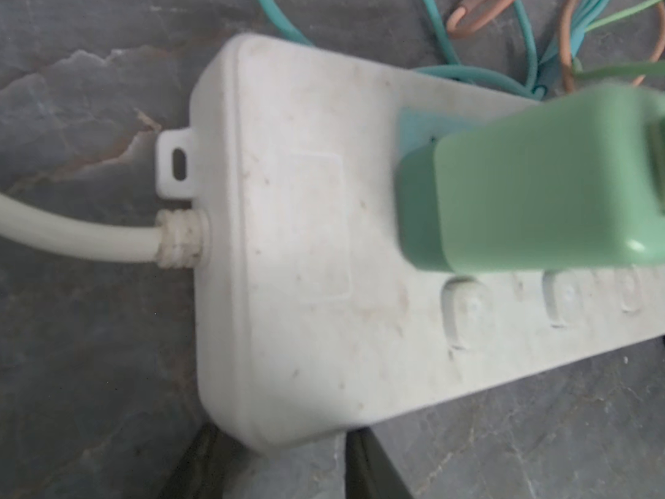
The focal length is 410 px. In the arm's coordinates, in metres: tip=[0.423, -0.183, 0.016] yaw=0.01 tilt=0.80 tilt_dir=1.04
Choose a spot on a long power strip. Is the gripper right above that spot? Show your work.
Long power strip: pixel (341, 338)
Spot straight below the gripper: (260, 428)
Gap right in the picture ≈ 0.002 m
Gap up in the picture ≈ 0.023 m
Picture right, in the arm's axes = (cos(yaw), sin(yaw)) = (cos(0.01), sin(0.01)) = (1.000, 0.010)
Picture up, in the arm's axes = (-sin(yaw), cos(yaw)) = (-0.010, 1.000)
Move = gap right · picture right + gap up · picture up = 0.002 · (1.000, 0.010) + 0.023 · (-0.010, 1.000) = (0.002, 0.023) m
Target = tip + move = (0.423, -0.183) + (0.002, 0.023) = (0.425, -0.160) m
Length of the move = √(0.002² + 0.023²) = 0.023 m
Lined up (within 0.02 m)? 0.023 ≥ 0.02, so no
